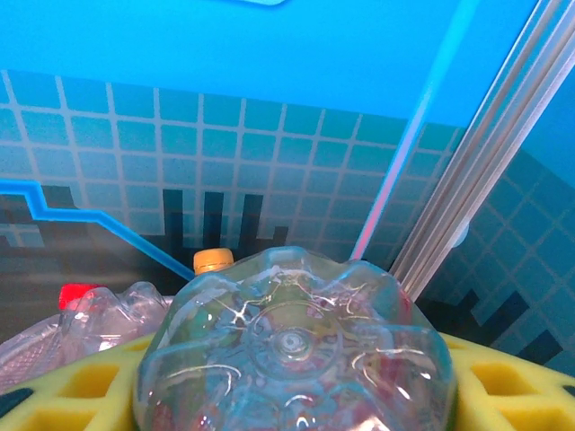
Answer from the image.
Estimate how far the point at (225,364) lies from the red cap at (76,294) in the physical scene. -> Around 0.220 metres.
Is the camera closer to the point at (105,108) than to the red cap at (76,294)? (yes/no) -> No.
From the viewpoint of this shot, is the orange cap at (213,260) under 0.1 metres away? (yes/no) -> No.
